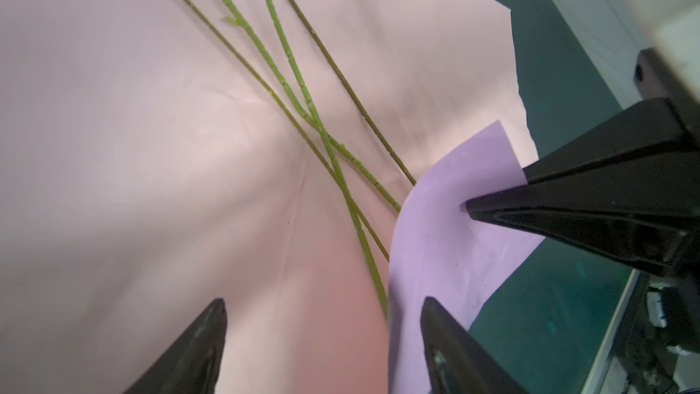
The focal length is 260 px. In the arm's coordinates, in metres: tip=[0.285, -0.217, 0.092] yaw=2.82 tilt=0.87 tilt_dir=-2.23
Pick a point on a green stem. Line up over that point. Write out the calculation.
Green stem: at (386, 142)
Spot straight below the gripper: (278, 297)
Offset right in the picture ~ 0.087 m
Offset up in the picture ~ 0.111 m
Picture right, in the arm's axes = (cos(yaw), sin(yaw)) = (cos(2.82), sin(2.82)) = (-0.949, 0.316)
Picture up, in the arm's axes = (-sin(yaw), cos(yaw)) = (-0.316, -0.949)
Move = offset right * picture right + offset up * picture up = 0.087 * (-0.949, 0.316) + 0.111 * (-0.316, -0.949) = (-0.118, -0.078) m
Goal = tip + move = (0.285, -0.217) + (-0.118, -0.078) = (0.167, -0.295) m
Length of the move = sqrt((-0.118)**2 + (-0.078)**2) = 0.141 m
Lined up before moving (within 0.02 m)? 0.141 >= 0.02, so no
